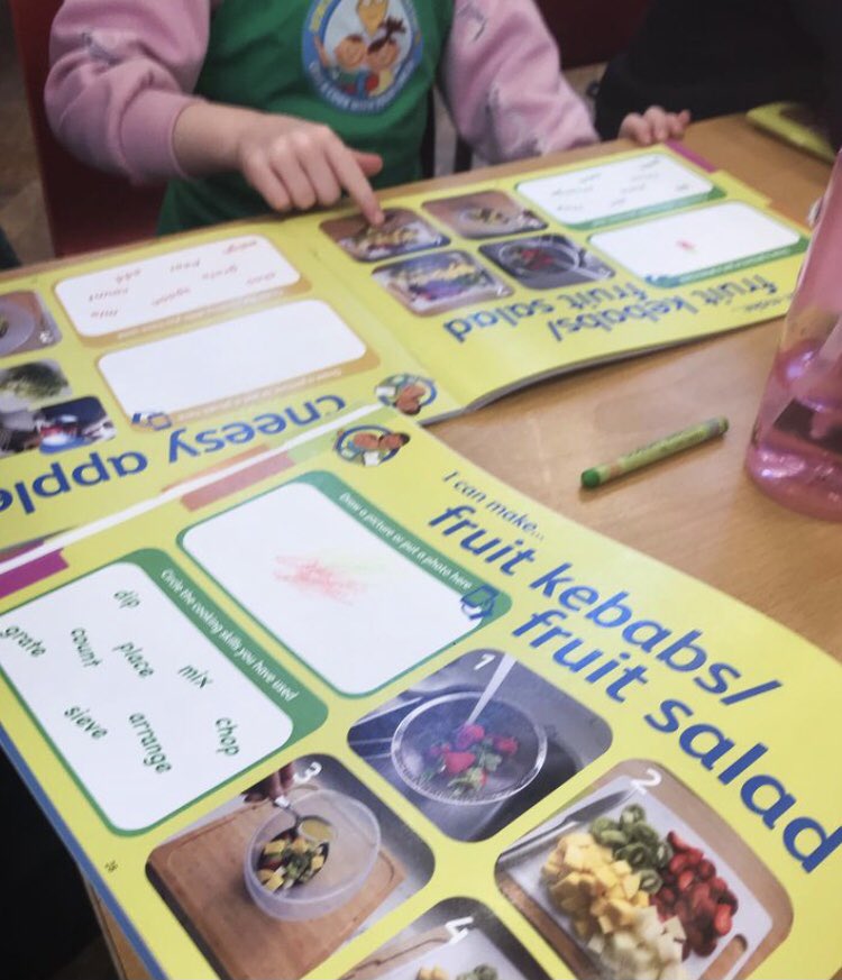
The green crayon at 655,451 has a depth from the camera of 77 cm.
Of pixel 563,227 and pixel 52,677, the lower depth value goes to pixel 52,677.
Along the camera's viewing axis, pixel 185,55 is 113 cm out.
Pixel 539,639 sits 66 cm from the camera.
